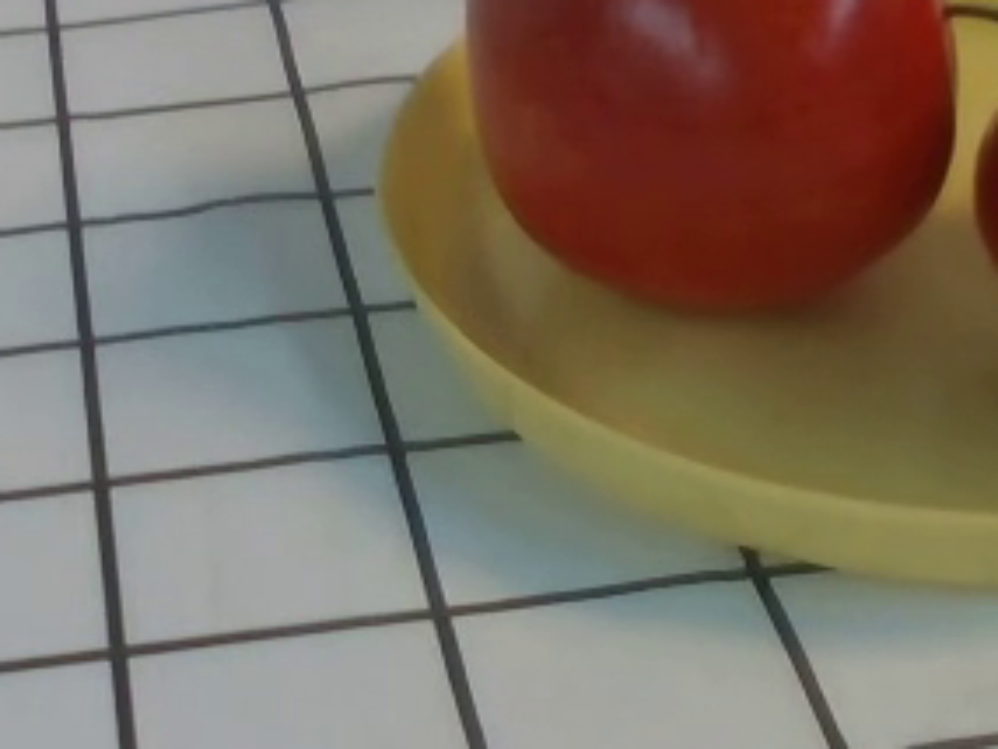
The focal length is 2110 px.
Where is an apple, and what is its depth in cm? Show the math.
Position in the image: (709, 47)
Edges: (469, 90), (942, 6)
Size in the image = √((942 − 469)² + (90 − 6)²) = 480 px
Real size ≈ 7.2 cm
Depth = focal length × real size ÷ size in the image = 2110 × 7.2 ÷ 480 = 31.6 cm
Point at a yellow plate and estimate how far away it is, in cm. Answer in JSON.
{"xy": [901, 432], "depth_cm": 33.3}
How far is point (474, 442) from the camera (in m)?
0.340
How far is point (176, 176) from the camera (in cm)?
40.6
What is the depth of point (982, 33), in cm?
41.3
